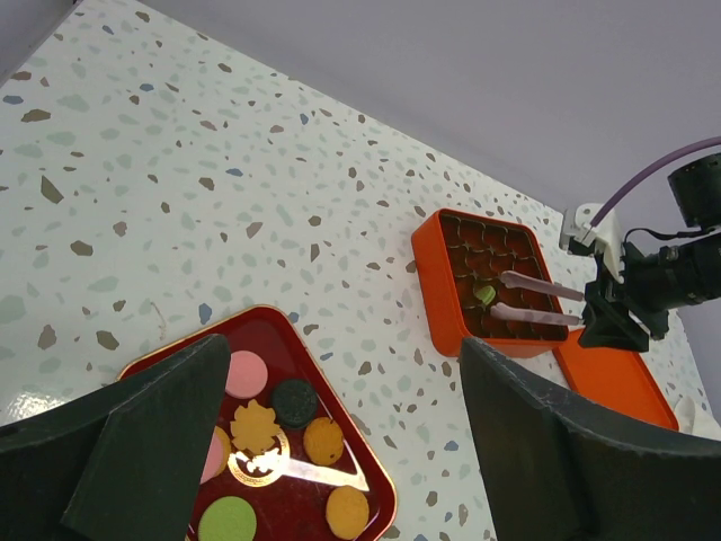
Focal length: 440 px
[request] Determine the left-right offset of the red tray at (288,504) from the fingertips. No need to be exact. Tell me briefly.
[reply] 6 cm left.
[request] How far ahead of your fingertips is the orange box at (464,250), counting only the way the gripper faces? No need to be exact. Tell me briefly.
[reply] Close to 32 cm.
[request] Tell me the sideways distance I'd have to cover to line up with the orange box at (464,250). No need to be exact. Tell me briefly.
[reply] About 14 cm right, I think.
